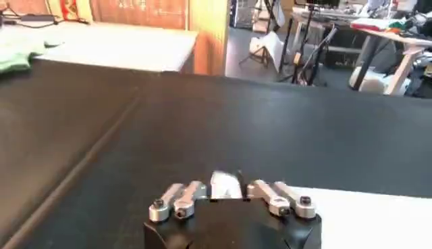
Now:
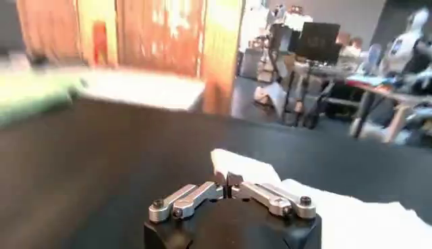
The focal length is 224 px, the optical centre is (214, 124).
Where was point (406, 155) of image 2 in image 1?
[430, 111]
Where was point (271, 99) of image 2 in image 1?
[268, 50]
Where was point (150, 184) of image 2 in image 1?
[125, 173]
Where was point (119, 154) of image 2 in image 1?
[86, 134]
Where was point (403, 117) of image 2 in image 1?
[410, 63]
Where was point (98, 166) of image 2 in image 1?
[59, 152]
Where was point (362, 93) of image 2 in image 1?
[365, 39]
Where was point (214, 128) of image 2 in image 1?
[205, 90]
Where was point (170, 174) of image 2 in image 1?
[151, 156]
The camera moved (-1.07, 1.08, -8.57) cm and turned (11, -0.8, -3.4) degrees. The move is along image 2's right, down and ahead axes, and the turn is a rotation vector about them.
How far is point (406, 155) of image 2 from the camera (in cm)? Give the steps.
Same point in image 1: (430, 111)
Lens distortion: small
Without the rotation = (430, 111) rotated by (-11, 0.8, 3.4) degrees = (438, 168)
Parallax in x = 438 - 406 = 32 px
Pixels from centre = 438 - 214 = 224 px
Depth = (focal length · move right - pixels from centre · move ahead) / parallax = (224 · (-1.07) - 224 · (-8.57)) / 32 = (-239.68 - (-1919.68)) / 32 = 1680 / 32 = 52.5 cm
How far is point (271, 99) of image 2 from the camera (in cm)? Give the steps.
Same point in image 1: (268, 50)
Lens distortion: small
Without the rotation = (268, 50) rotated by (-11, 0.8, 3.4) degrees = (272, 98)
Parallax in x = 272 - 271 = 1 px, too small to triangulate
Depth ≈ 371.2 cm
